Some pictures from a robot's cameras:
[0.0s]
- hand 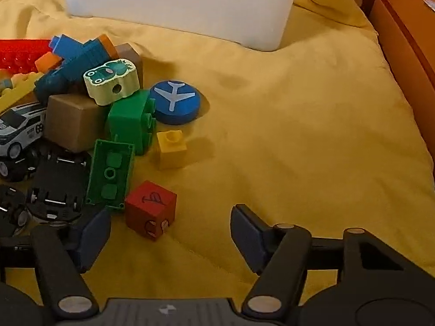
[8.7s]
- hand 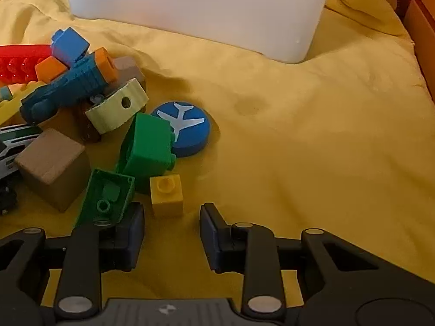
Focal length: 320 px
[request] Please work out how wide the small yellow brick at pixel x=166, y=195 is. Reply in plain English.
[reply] Probably around 1.5 centimeters.
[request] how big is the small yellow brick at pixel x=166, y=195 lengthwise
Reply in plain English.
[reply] Roughly 2.2 centimeters at its longest.
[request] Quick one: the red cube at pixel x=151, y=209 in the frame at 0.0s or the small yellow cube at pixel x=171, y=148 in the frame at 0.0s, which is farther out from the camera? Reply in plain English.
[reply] The small yellow cube, it's more distant.
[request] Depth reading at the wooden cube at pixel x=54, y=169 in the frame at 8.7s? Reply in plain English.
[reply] About 15.5 centimeters from the camera.
